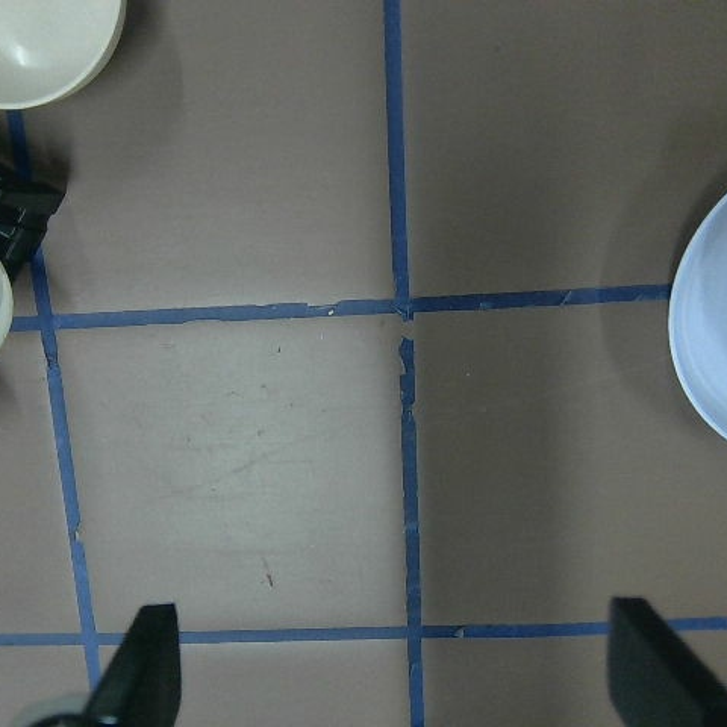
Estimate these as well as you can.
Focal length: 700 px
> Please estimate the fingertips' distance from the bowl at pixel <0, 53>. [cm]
42.7 centimeters.
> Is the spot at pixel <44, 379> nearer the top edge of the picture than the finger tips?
Yes.
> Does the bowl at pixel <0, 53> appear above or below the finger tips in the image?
Above.
